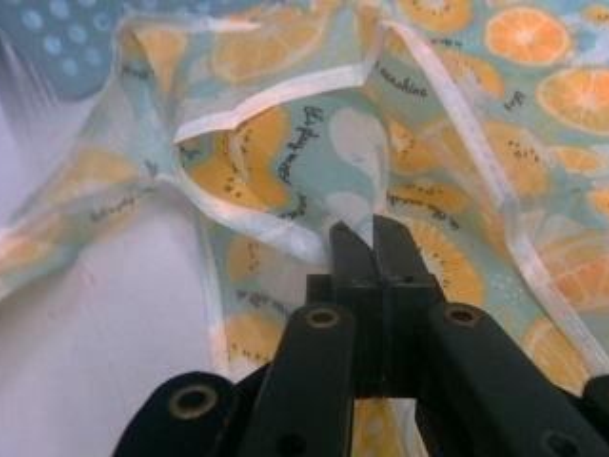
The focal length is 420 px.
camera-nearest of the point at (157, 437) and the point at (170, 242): The point at (157, 437).
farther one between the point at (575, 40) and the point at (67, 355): The point at (575, 40).
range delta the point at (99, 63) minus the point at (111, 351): 3in.
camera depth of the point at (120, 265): 8in.
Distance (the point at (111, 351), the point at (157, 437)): 6in.
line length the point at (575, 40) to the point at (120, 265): 11in.
